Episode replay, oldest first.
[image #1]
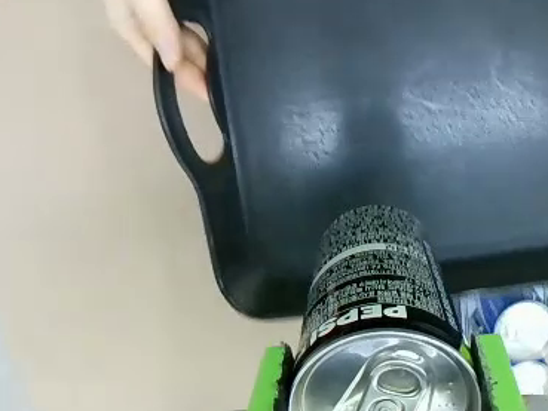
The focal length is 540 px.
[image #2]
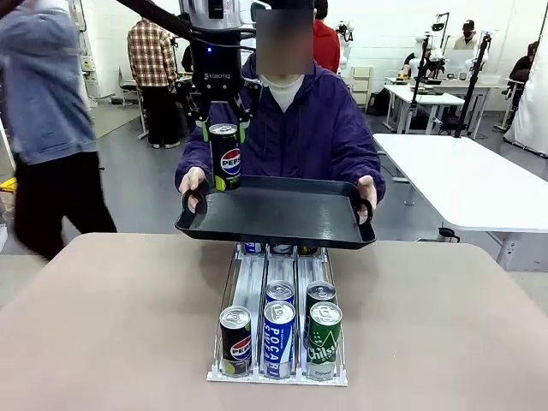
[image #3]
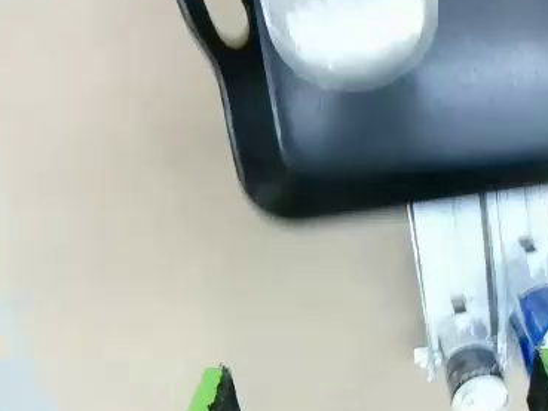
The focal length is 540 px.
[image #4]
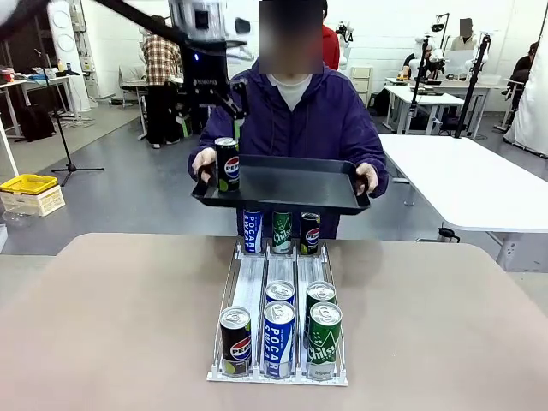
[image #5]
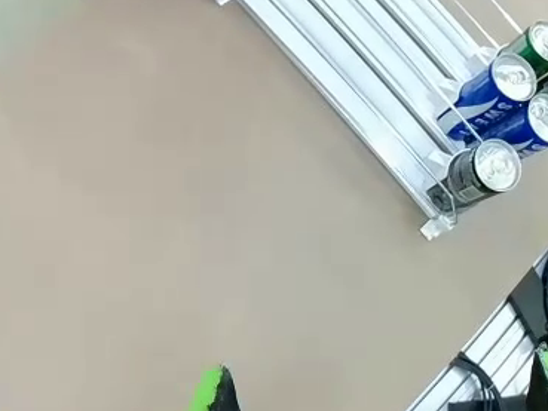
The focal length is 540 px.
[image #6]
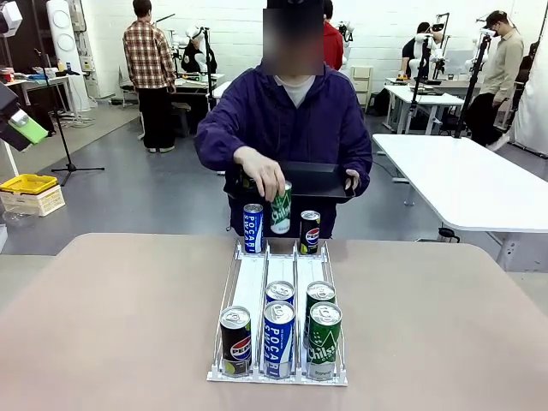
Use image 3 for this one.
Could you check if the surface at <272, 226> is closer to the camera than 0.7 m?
yep
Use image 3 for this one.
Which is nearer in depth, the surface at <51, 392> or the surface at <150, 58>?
surface at <150, 58>
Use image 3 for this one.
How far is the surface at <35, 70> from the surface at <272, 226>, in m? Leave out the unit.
0.302
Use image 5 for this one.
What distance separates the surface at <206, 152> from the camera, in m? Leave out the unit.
0.564
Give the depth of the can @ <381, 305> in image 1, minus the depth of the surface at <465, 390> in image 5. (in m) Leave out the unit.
-0.565
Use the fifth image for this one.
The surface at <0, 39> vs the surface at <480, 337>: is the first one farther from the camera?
yep
